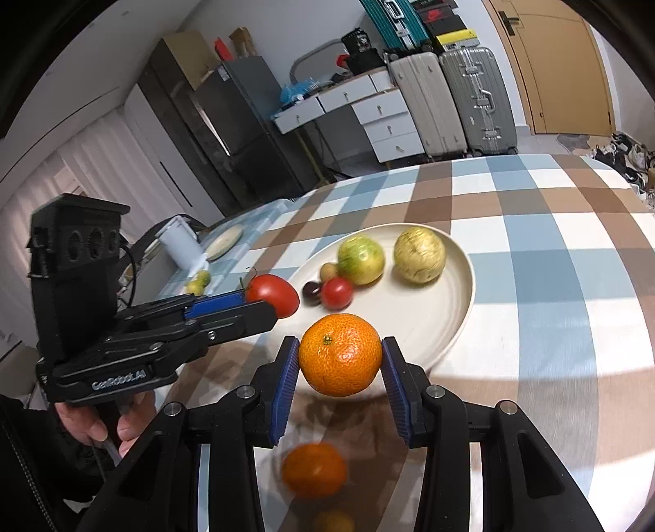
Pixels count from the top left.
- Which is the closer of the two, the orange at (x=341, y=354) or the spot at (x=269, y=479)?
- The orange at (x=341, y=354)
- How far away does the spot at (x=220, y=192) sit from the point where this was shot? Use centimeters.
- 276.2 cm
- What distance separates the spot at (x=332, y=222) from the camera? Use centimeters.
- 41.5 cm
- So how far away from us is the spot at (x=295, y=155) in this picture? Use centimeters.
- 204.6 cm
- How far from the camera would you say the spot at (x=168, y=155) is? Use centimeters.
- 248.8 cm
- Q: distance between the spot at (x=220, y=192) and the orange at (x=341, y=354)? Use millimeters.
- 3268 mm
